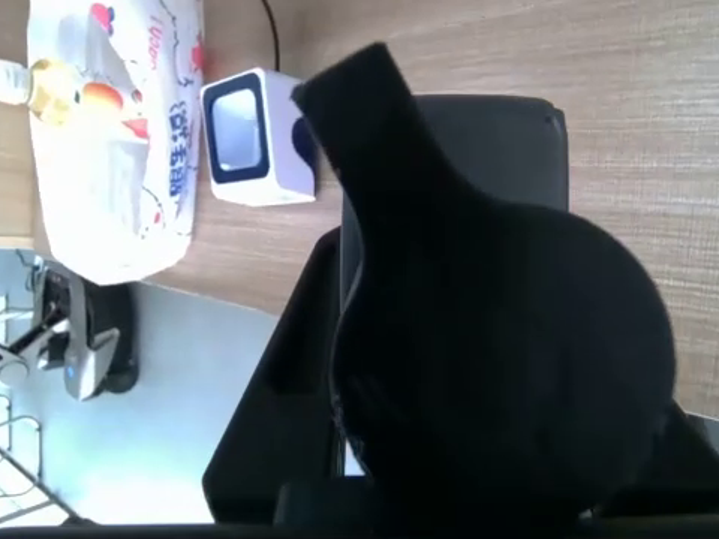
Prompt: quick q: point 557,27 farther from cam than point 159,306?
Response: no

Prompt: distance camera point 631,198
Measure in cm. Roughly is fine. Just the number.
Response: 30

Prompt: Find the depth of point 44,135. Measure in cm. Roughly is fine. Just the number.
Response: 59

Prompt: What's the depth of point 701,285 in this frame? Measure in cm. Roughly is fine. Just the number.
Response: 28

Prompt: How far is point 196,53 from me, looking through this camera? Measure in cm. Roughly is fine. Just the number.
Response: 54

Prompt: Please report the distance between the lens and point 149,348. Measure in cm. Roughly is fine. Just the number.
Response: 203

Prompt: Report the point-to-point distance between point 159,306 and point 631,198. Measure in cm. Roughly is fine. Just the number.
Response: 196

